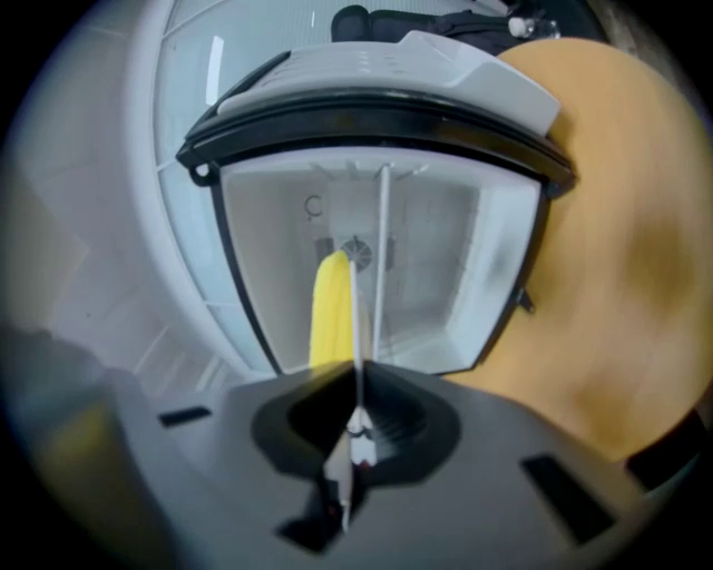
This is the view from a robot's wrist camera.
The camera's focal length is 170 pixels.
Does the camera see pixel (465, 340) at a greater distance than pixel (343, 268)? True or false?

true

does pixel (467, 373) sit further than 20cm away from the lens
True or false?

true

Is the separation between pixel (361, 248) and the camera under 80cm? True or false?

true

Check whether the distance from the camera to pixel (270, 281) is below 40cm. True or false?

true

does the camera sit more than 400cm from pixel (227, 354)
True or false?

false

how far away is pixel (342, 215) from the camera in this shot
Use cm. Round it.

It's roughly 35cm from the lens.

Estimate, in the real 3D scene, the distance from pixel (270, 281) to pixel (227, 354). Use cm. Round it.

Best guess: 200cm.

